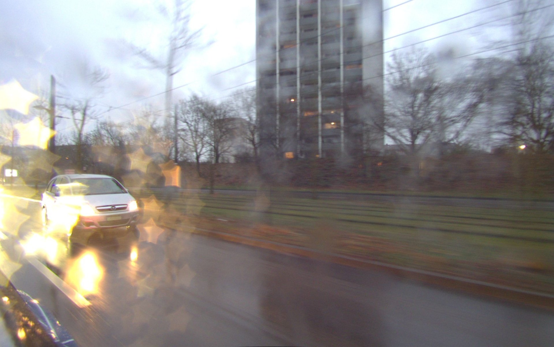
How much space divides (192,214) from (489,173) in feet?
73.1

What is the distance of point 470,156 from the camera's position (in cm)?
2436

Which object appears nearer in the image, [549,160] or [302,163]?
[549,160]

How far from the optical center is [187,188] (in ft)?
136

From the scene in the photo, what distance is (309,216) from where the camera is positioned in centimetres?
997

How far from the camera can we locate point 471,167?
23.0 meters

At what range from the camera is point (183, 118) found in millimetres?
45065

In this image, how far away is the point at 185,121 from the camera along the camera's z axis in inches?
1742

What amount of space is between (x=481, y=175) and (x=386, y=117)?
8.77 meters

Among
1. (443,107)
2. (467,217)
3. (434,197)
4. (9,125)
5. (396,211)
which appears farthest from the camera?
(9,125)

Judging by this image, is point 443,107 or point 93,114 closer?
point 93,114

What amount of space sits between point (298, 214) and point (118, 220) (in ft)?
19.0

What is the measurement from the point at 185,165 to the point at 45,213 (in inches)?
1801

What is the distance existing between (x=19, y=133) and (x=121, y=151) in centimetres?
2911

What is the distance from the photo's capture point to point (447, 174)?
913 inches

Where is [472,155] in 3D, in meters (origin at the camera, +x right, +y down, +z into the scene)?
(16.98, -1.41, 24.44)

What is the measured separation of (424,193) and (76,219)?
2167 centimetres

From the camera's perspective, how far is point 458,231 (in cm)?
686

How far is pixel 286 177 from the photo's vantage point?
111 feet

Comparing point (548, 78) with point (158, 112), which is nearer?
point (548, 78)

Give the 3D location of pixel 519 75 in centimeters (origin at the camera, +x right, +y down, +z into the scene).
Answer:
(345, -132, 402)

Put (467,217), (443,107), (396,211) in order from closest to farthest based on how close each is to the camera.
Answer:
(467,217) < (396,211) < (443,107)

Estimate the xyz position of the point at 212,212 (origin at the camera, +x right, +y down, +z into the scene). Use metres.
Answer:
(-2.43, 1.55, 11.60)
